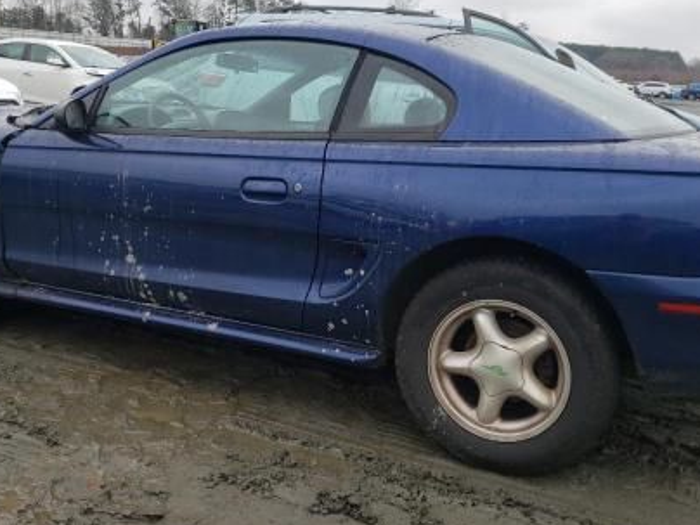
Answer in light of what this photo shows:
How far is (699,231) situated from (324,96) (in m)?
1.40

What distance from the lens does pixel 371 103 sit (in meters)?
3.08

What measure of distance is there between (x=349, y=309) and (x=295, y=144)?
632 millimetres

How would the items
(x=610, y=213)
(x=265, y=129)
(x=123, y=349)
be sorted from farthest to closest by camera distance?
(x=123, y=349) → (x=265, y=129) → (x=610, y=213)

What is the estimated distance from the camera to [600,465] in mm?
3018

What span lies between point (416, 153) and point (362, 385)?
3.85 ft

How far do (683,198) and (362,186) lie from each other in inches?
40.4

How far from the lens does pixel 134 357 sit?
3.81 m

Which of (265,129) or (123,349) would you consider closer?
(265,129)

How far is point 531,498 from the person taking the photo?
2778 millimetres

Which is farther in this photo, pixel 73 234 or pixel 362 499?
pixel 73 234

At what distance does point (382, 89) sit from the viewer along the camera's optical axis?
3.08 meters

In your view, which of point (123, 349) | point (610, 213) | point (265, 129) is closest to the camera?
point (610, 213)

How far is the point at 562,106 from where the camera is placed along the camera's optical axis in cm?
285

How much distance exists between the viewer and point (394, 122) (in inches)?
119

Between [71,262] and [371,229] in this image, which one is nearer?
[371,229]

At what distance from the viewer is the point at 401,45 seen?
309 cm

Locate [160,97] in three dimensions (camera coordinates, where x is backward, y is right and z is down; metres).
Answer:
(-3.49, -0.78, -0.68)

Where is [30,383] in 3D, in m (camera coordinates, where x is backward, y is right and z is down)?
(-3.49, -1.31, 0.50)

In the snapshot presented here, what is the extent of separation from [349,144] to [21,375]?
1.73 metres

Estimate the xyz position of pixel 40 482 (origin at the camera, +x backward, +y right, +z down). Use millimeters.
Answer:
(-2724, -987, 701)

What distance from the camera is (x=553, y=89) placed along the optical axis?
2992mm

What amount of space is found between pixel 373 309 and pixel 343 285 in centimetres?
14
